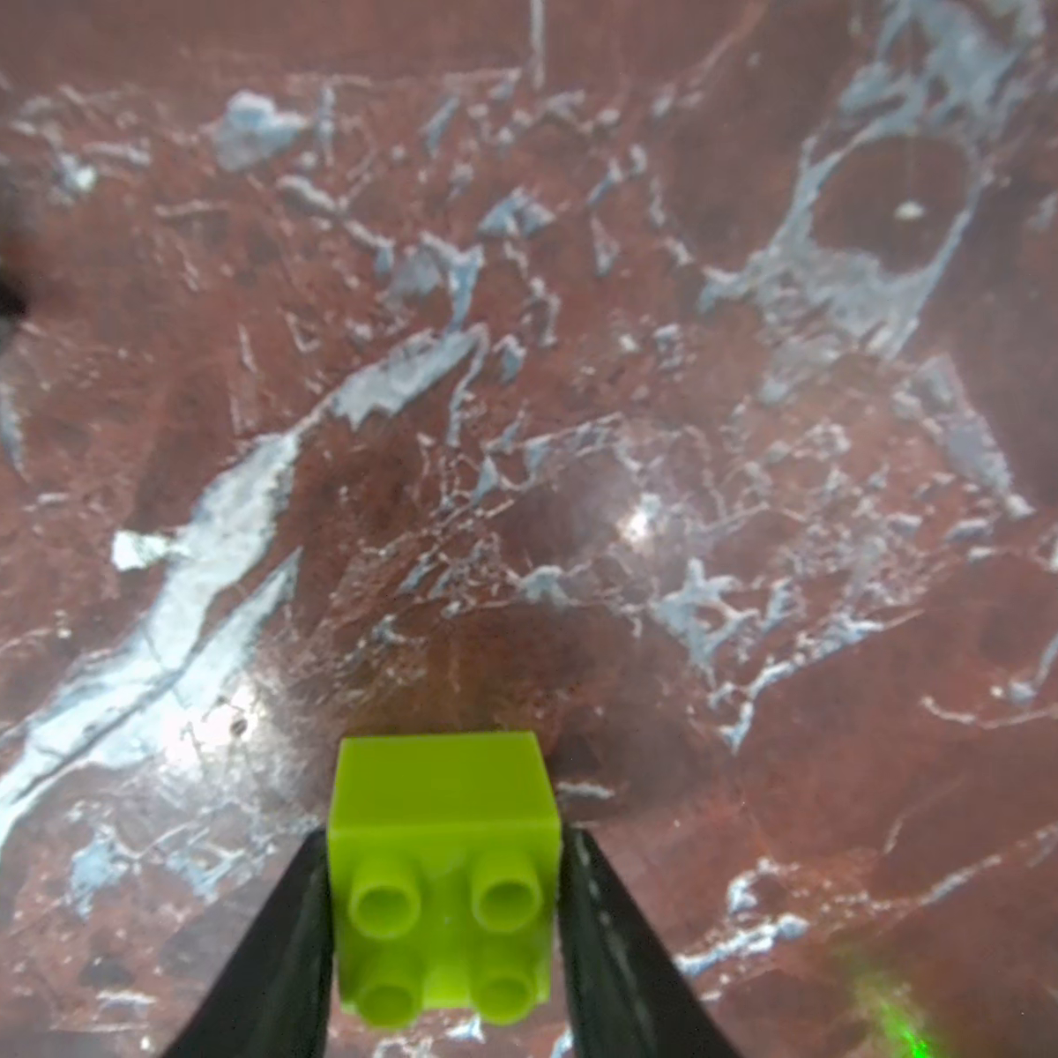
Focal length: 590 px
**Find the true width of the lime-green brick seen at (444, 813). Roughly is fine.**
It measures about 0.03 metres.

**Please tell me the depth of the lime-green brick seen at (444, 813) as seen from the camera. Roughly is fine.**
I'd say 0.08 metres.

